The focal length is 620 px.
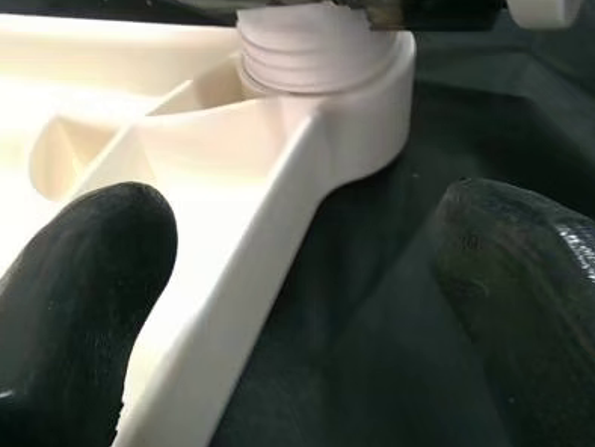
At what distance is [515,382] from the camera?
80 millimetres

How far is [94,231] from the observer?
0.077m

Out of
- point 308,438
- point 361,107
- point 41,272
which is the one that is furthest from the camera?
point 361,107

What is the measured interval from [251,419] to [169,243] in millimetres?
66

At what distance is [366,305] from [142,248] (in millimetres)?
86

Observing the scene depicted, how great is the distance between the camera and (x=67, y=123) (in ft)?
0.643

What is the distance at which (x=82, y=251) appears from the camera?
0.073 m

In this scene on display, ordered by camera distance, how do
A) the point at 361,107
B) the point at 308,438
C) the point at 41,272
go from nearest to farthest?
the point at 41,272, the point at 308,438, the point at 361,107

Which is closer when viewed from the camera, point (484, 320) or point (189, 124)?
point (484, 320)

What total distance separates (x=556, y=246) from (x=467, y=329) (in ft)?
0.085

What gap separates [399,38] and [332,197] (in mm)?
53

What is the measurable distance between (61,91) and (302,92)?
10.4cm

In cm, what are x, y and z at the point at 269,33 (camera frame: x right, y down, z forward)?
(-0.8, -5.4, 17.2)

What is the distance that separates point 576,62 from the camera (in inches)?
8.40

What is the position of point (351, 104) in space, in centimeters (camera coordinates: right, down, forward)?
(1.6, -3.6, 18.3)

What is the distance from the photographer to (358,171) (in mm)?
194

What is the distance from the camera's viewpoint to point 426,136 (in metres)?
0.201

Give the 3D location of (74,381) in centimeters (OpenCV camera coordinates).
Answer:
(-2.3, 1.6, 6.3)

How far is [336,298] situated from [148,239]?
8.4 centimetres

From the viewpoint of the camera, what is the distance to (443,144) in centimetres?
19.7

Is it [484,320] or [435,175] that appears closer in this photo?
[484,320]

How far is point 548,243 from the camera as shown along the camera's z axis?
74mm

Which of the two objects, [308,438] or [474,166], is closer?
[308,438]
